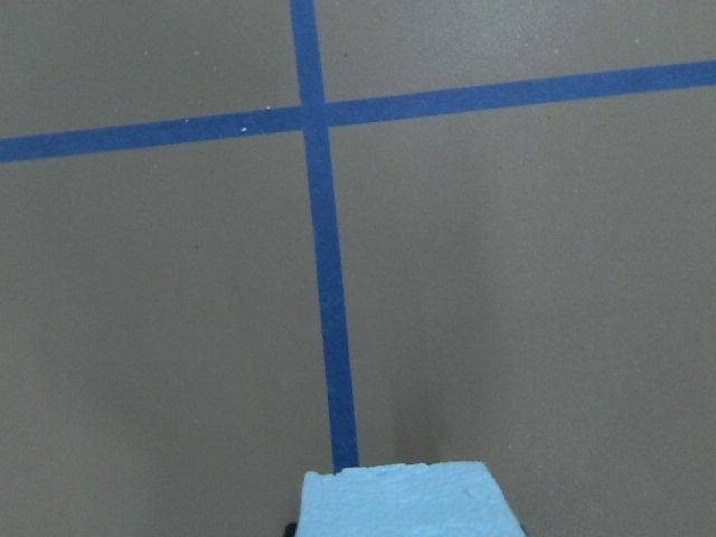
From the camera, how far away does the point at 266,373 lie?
0.20 meters

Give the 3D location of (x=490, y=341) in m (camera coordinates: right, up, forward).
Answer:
(0.051, -0.029, 0.201)

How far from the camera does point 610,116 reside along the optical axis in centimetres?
20.5

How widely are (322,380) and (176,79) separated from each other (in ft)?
0.45

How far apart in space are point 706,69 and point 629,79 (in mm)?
31

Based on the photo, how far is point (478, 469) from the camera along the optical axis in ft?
0.52

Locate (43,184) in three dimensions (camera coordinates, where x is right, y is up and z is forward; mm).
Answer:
(-129, 34, 211)

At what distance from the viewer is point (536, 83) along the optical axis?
20.7cm

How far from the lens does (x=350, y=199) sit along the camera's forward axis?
20.7 centimetres

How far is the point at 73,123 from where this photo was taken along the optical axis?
0.21 metres

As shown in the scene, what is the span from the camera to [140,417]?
20.3cm

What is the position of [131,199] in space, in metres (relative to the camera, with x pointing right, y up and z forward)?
(-0.092, 0.027, 0.209)

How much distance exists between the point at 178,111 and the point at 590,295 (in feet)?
0.59

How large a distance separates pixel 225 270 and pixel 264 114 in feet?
0.21

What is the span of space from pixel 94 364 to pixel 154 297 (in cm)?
3.6

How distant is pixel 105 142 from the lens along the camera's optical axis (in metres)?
0.21

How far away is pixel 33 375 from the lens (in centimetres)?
20.6

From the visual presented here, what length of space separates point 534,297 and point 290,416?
0.11 m
